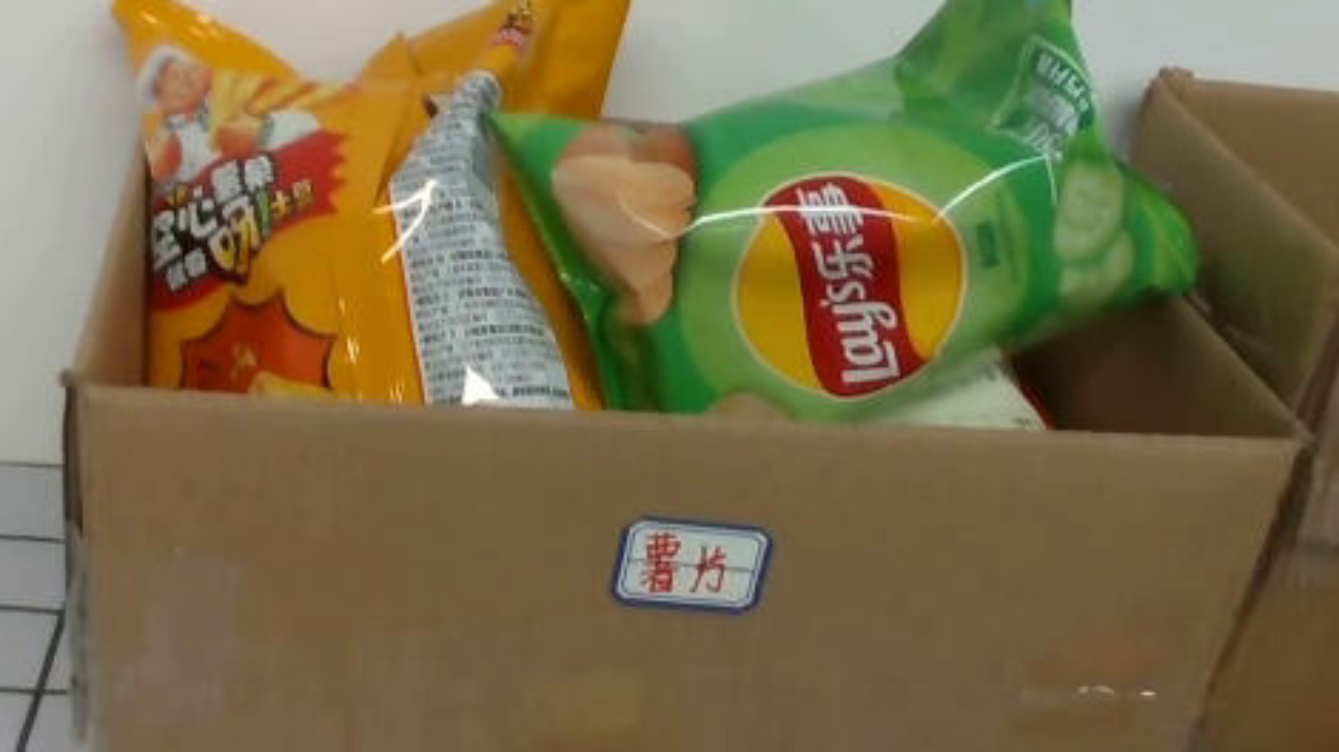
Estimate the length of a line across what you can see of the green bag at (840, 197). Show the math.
Real size ≈ 15.1 cm
Edges: (580, 305), (1091, 95)
Size in the image = √((1091 − 580)² + (305 − 95)²) = 552 px
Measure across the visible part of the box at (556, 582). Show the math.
Real size ≈ 29.6 cm
Edges: (69, 521), (1211, 666)
Size in the image = √((1211 − 69)² + (666 − 521)²) = 1151 px
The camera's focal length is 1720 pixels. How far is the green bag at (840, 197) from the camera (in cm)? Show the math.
Distance from the camera = focal length × real size ÷ size in the image = 1720 × 15.1 ÷ 552 = 47.1 cm
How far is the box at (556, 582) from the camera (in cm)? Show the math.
Distance from the camera = focal length × real size ÷ size in the image = 1720 × 29.6 ÷ 1151 = 44.2 cm
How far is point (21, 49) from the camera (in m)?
0.540
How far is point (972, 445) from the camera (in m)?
0.423
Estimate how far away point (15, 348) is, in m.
0.588
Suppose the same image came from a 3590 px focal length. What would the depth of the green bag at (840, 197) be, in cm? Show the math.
Distance from the camera = focal length × real size ÷ size in the image = 3590 × 15.1 ÷ 552 = 98.2 cm
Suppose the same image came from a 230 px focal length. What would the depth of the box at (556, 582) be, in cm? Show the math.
Distance from the camera = focal length × real size ÷ size in the image = 230 × 29.6 ÷ 1151 = 5.9 cm
